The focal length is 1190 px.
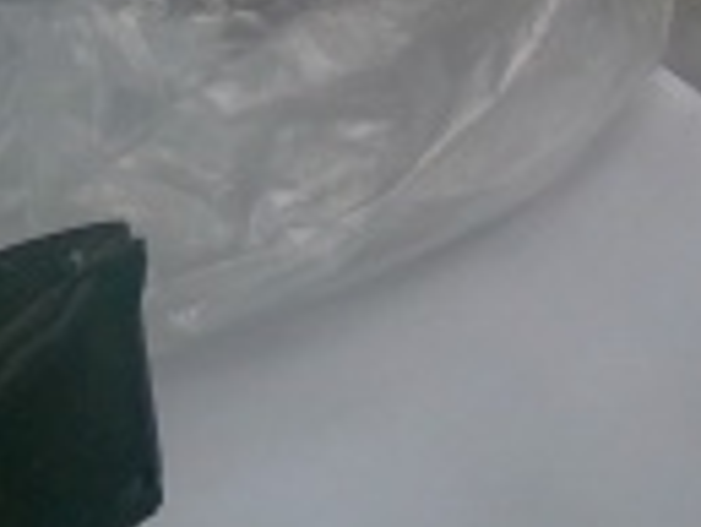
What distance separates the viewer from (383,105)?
226 millimetres

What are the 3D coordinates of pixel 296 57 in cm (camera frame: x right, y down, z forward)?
(-1.0, -4.1, 24.2)

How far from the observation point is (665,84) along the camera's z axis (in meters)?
0.262

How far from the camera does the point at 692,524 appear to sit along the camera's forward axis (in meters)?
0.191

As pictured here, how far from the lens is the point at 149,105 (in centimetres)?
24.3

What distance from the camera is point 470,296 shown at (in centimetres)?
23.2

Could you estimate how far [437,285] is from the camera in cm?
23.4

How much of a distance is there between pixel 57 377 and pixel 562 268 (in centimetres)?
16.4

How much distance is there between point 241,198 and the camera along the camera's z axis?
216 mm

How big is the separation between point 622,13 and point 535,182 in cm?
3.8

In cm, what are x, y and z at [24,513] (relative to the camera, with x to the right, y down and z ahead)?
(-1.8, 1.4, 7.5)

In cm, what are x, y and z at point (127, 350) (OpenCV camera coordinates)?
(-1.5, 0.6, 8.7)

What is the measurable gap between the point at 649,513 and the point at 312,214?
7.6 centimetres

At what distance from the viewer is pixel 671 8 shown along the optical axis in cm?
25.6

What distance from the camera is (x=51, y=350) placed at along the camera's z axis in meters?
0.078
